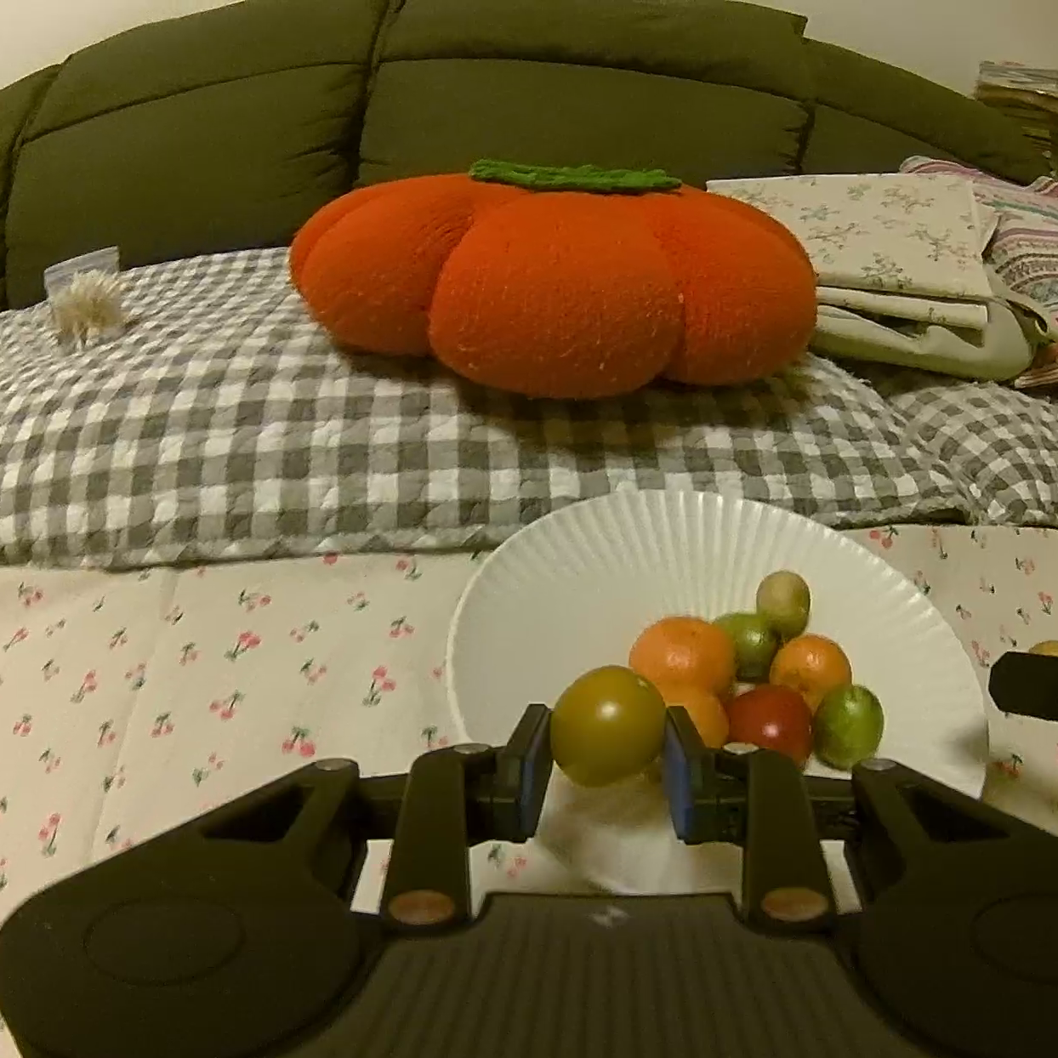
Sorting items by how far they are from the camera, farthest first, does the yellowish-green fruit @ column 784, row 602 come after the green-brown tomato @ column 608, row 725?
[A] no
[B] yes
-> [A] no
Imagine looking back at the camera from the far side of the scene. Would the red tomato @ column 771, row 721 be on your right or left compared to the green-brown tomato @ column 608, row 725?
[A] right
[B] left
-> [B] left
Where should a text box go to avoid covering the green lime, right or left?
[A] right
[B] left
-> [B] left
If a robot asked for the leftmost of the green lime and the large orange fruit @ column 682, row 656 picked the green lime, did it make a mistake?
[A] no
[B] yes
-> [B] yes
